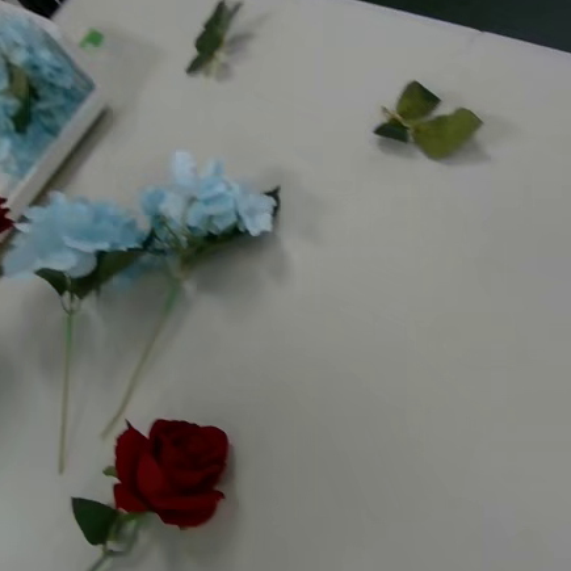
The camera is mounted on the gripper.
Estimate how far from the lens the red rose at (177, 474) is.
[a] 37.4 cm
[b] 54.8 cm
a
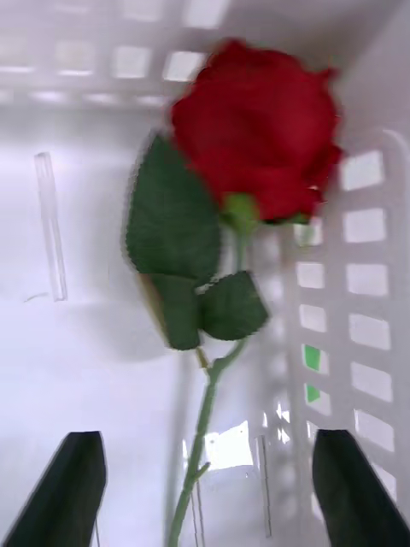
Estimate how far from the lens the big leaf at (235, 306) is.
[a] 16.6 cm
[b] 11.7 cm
a
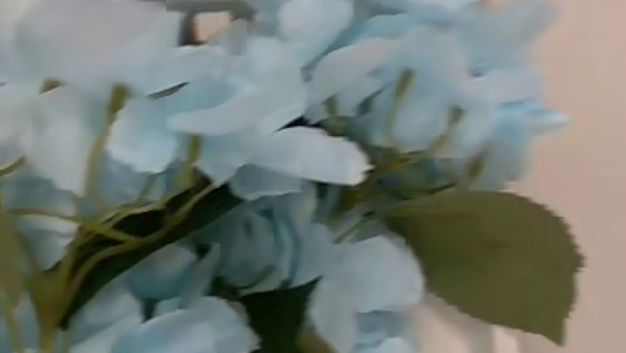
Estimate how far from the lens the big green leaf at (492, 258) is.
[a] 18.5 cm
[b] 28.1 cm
b
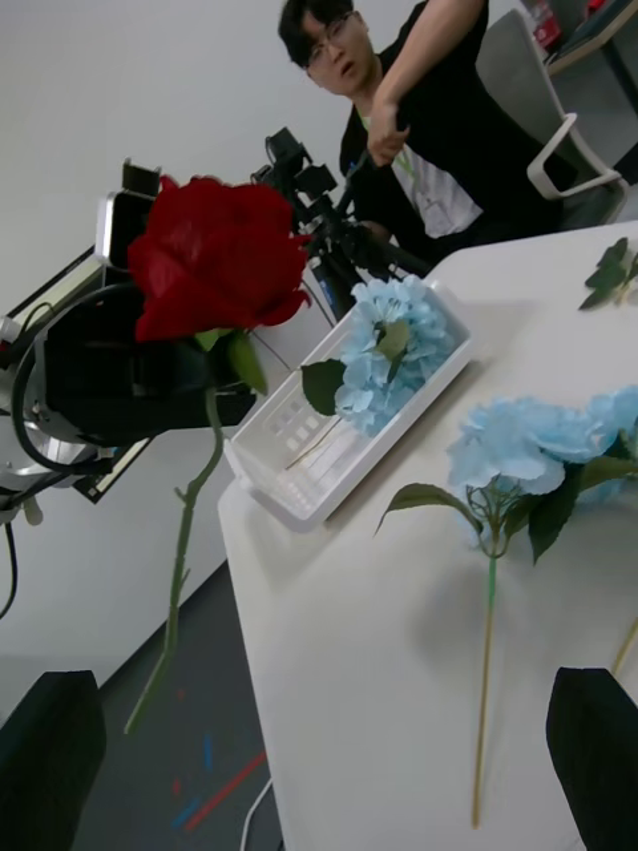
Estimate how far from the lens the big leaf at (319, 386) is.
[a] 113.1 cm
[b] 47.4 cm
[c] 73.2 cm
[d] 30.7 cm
c
